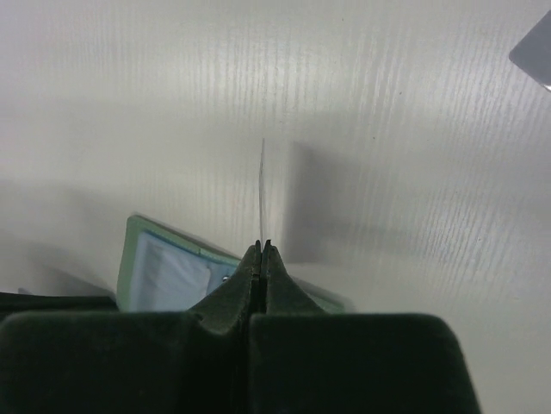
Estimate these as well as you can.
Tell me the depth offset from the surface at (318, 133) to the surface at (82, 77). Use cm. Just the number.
3.3

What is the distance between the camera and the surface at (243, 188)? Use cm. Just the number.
20.3

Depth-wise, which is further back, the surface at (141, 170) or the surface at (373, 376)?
surface at (141, 170)

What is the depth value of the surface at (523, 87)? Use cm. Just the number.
15.1

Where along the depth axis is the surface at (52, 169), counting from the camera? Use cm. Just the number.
24.2

